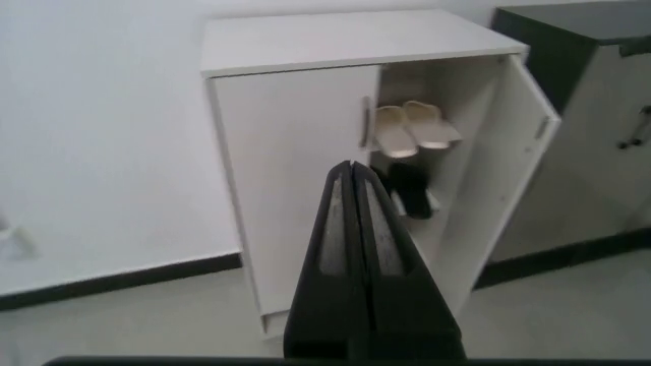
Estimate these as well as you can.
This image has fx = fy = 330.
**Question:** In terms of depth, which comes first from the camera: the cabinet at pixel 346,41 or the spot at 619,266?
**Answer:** the cabinet at pixel 346,41

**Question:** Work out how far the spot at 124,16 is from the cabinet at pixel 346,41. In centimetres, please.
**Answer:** 44.8 centimetres

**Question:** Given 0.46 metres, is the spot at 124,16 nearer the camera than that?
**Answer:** no

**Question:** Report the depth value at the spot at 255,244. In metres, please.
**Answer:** 0.694 metres

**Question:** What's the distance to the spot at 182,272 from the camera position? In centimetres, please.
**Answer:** 111.4 centimetres

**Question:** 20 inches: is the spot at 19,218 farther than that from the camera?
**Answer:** yes

